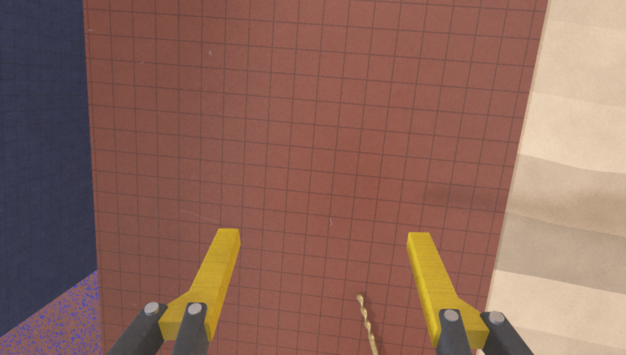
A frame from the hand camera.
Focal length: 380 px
Operator: By how much should the gripper move forward to bring its tips level with the drill bit, in m? No need to be exact.
Robot: approximately 0.03 meters
Operator: Advance the TCP 0.13 meters along its approach direction: would it remain short of the point at <528, 131>? Yes or no?
Robot: no
Operator: Tell me the along-axis distance from the gripper's tips to the point at <208, 7>. [m] No need to be exact.
Robot: approximately 0.09 meters
Operator: Still short of the point at <444, 174> after the jaws advance 0.04 meters straight ahead? Yes or no?
Robot: yes
Operator: What's the planar correction from the current tool axis to the drill bit, in m? No need to be exact.
Robot: right: 0.03 meters, down: 0.09 meters
Operator: How should the TCP move vertically in its camera image, up or down, to point straight at the point at <528, 131>?
Robot: up
Operator: need the TCP aimed at the point at <208, 7>, camera frame up or down?
Robot: up
